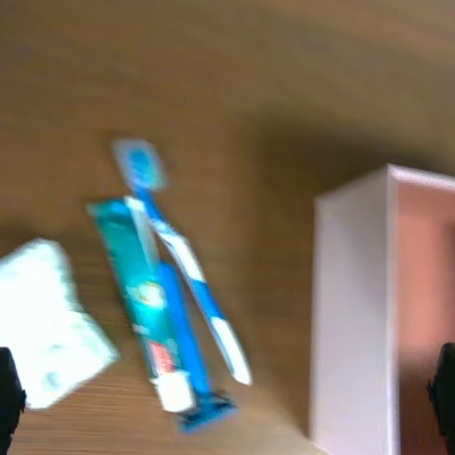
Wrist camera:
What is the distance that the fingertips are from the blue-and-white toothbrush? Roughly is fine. 24 cm
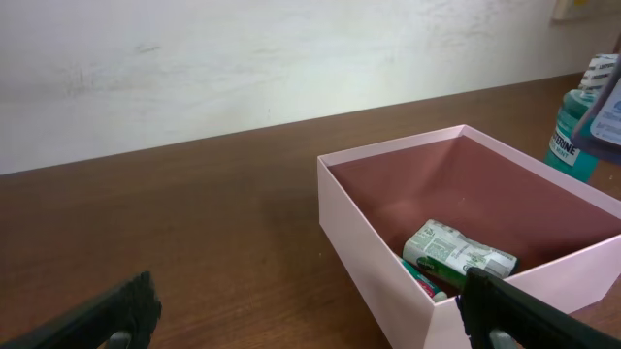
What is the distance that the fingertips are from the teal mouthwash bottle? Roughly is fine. 39 cm
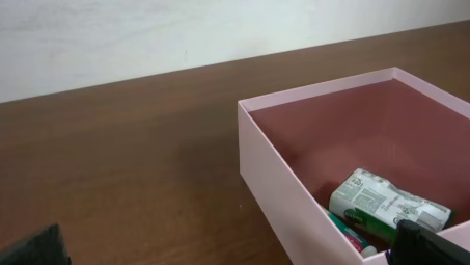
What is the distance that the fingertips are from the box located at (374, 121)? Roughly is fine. 35 cm
